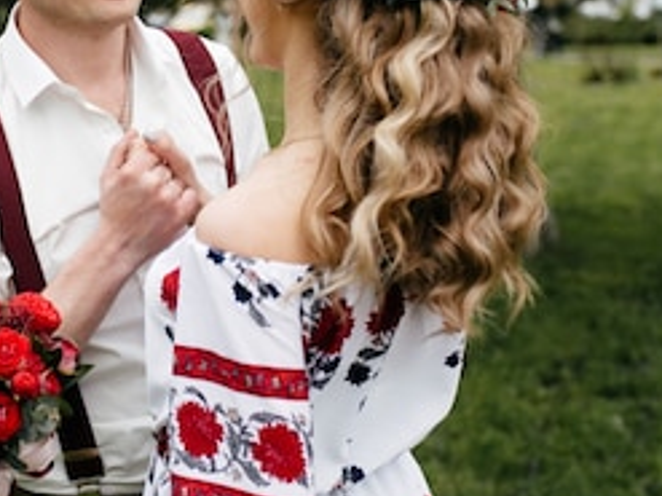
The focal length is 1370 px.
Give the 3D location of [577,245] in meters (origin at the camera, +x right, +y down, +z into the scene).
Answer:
(1.72, -0.03, 9.96)

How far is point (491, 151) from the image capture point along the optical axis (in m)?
1.77

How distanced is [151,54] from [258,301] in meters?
0.82

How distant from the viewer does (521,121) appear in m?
1.80

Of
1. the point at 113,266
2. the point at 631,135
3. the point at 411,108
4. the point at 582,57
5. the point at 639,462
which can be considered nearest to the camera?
the point at 411,108

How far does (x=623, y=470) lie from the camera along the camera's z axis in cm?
580

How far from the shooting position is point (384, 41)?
1734 mm

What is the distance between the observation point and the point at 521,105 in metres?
1.82

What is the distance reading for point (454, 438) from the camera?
6.11 meters

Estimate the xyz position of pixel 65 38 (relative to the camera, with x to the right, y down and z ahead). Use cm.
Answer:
(-44, -35, 223)

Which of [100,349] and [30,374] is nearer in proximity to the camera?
[30,374]

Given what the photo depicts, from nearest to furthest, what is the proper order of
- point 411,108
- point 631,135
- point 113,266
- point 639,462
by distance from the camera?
1. point 411,108
2. point 113,266
3. point 639,462
4. point 631,135

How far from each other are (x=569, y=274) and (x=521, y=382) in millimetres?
2306

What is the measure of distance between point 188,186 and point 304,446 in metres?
0.53

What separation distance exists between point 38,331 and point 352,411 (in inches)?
17.2

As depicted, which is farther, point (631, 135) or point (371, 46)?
point (631, 135)

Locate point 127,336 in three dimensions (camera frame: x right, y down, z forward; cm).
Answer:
(-33, 14, 218)

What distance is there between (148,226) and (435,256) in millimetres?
473

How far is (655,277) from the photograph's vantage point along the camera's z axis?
899 centimetres

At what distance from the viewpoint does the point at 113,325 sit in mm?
2161

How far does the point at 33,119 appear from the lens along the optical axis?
2177 millimetres

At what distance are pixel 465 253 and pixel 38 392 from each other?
0.59 m

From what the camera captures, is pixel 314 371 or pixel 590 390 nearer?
pixel 314 371
